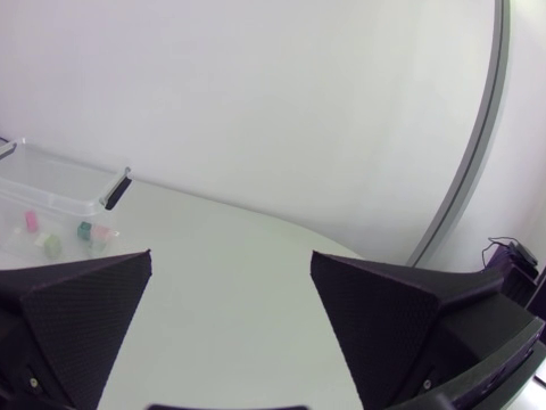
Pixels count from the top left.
Prompt: whether point (270, 51) is farther from the viewer than point (393, 117)
Response: no

Prompt: Okay, how far behind point (295, 142) does point (364, 246) sit in millimetres?
Response: 196 mm

Prompt: What depth would a depth sensor at the camera report for point (381, 65) in millimetres?
Response: 617 mm

Prompt: Which has the larger depth value, point (107, 109) or point (149, 345)?
Response: point (107, 109)

